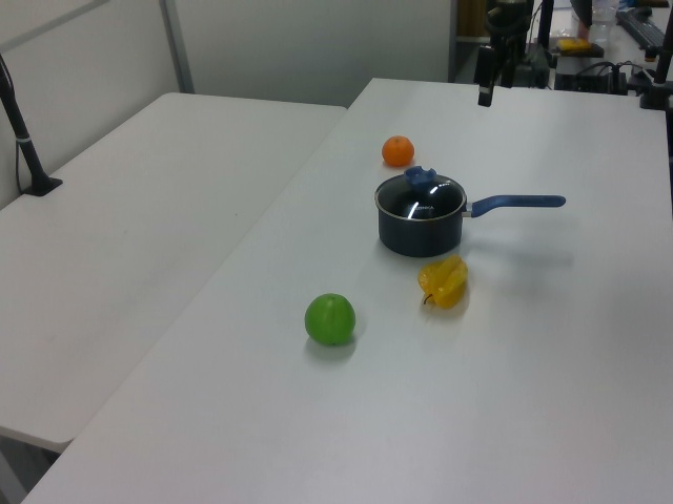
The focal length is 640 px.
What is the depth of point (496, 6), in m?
0.986
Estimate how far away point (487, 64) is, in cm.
100.6
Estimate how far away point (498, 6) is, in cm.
98.6
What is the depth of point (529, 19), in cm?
99.9
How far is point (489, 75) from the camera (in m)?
1.010
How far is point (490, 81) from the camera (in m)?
1.021
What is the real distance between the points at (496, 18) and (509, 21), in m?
0.020
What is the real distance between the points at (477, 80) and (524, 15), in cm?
11.6
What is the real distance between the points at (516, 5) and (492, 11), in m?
0.040
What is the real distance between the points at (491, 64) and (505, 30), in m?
0.055
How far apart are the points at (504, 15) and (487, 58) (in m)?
0.067
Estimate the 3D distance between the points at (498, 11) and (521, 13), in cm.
3.3
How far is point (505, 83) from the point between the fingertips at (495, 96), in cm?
4.4
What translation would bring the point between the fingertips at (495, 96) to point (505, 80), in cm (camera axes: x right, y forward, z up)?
2.2, 2.2, 3.3
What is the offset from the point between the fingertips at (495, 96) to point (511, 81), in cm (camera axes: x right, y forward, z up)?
3.1, 1.6, 3.0
